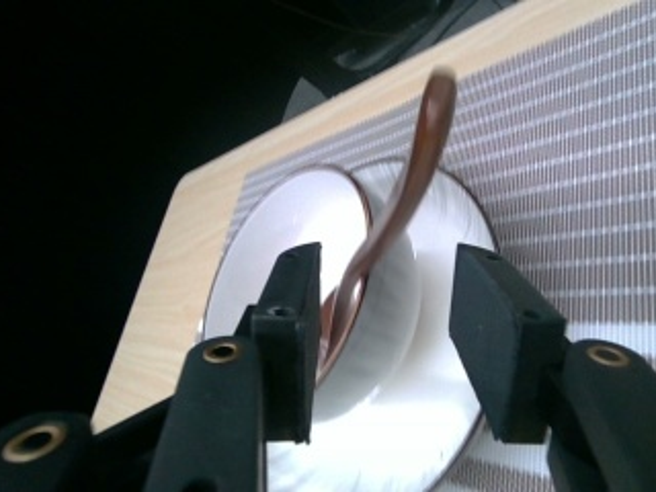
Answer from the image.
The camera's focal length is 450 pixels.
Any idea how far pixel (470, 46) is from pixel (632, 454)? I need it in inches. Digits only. 10.8
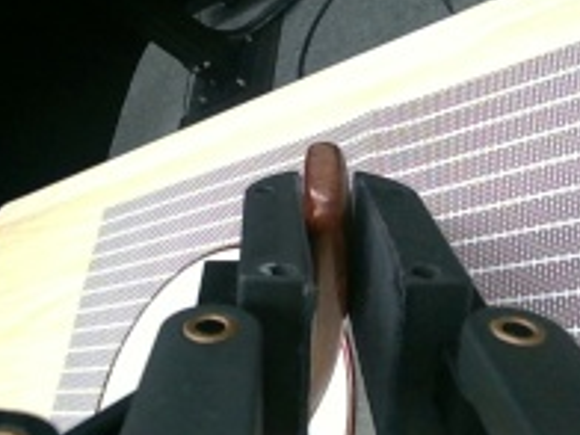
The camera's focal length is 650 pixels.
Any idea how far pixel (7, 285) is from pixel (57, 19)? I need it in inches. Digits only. 40.2
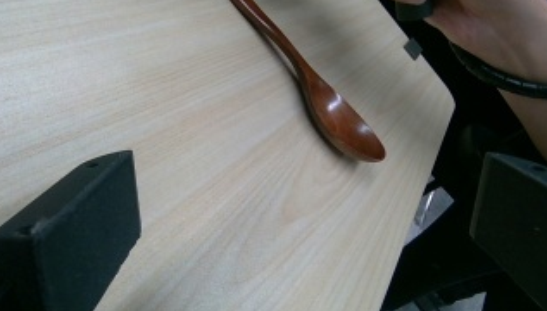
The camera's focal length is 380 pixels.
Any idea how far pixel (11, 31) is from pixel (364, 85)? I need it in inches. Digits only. 9.6
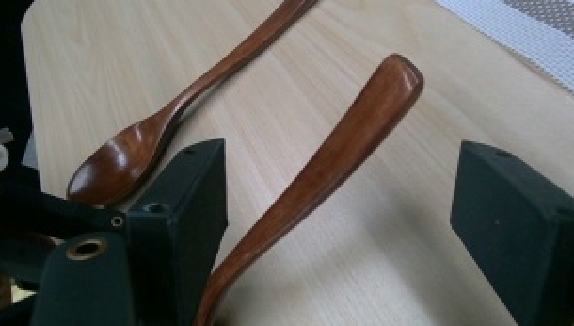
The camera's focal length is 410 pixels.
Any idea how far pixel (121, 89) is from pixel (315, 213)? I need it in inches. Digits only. 7.2
